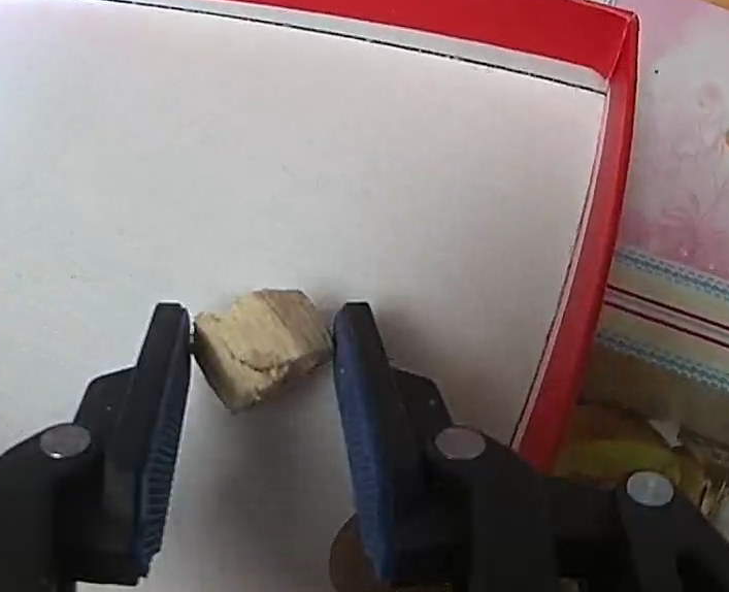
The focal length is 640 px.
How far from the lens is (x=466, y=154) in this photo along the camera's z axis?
146 mm

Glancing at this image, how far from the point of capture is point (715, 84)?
0.14 metres

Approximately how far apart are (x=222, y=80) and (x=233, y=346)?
8.7cm

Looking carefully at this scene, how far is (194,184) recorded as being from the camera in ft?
0.51

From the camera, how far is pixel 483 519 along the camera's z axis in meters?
0.07

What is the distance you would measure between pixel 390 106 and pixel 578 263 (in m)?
0.06

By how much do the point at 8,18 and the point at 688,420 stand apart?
25.1 cm

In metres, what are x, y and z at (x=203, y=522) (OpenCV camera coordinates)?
(-0.032, 0.049, 0.125)

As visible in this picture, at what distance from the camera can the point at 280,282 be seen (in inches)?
5.60

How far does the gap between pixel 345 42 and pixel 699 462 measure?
0.450ft

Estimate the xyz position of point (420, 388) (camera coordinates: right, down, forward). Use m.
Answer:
(0.009, 0.015, 0.101)

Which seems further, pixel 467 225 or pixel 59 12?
pixel 59 12

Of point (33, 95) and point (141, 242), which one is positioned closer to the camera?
point (141, 242)

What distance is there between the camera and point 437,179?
145mm

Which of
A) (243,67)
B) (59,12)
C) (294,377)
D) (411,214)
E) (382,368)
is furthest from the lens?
(59,12)

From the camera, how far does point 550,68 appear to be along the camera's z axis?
145mm

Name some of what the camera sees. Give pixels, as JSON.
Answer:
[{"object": "brown fruit", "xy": [383, 589]}]

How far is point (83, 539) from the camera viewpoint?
0.07 meters
